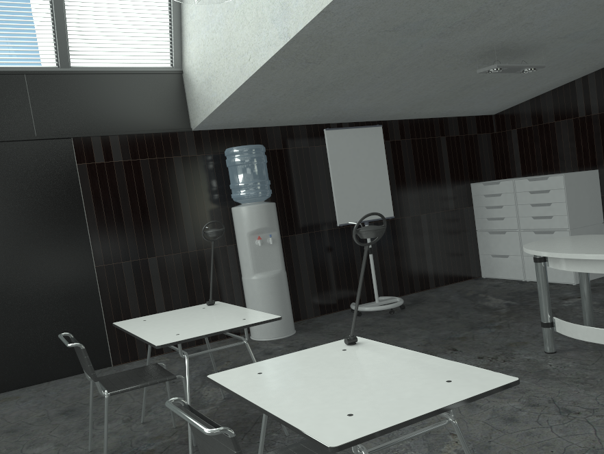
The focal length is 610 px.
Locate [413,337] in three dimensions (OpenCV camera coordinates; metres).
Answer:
(0.93, 0.92, 5.05)

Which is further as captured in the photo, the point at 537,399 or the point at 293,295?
the point at 293,295

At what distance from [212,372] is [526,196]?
404cm

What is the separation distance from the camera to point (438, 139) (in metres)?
7.20

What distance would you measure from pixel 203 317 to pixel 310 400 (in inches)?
67.7

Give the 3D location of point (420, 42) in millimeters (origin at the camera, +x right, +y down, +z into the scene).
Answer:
(884, -1367, 4541)

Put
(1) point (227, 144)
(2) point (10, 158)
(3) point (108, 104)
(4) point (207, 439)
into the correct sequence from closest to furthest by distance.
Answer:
(4) point (207, 439), (2) point (10, 158), (3) point (108, 104), (1) point (227, 144)

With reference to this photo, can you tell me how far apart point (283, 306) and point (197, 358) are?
90 cm

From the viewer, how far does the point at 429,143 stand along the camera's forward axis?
7132 mm

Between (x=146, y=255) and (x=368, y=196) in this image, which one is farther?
(x=368, y=196)

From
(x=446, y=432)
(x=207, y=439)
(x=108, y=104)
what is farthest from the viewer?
(x=108, y=104)

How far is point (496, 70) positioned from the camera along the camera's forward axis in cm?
509

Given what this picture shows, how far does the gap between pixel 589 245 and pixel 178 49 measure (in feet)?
12.5

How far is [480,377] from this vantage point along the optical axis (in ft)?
6.31

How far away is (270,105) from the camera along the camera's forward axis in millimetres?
5345

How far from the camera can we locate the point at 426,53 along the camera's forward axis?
482cm

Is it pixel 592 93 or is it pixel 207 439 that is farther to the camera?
pixel 592 93

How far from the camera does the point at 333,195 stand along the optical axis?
21.1 feet

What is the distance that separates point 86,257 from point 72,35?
185cm

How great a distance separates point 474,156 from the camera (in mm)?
7493

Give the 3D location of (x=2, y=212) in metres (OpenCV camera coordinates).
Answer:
(-2.38, -0.12, 4.83)

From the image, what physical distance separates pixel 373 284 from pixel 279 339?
1.24m

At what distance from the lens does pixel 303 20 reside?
151 inches
